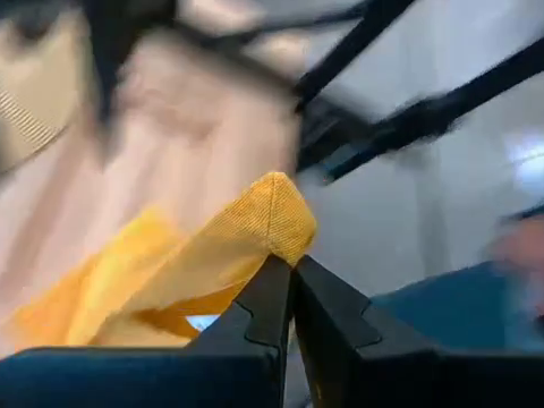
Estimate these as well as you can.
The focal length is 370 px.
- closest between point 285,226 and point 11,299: point 285,226
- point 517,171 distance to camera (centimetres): 204.4
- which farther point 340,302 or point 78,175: point 78,175
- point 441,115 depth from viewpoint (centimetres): 70.8
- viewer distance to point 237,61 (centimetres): 66.8
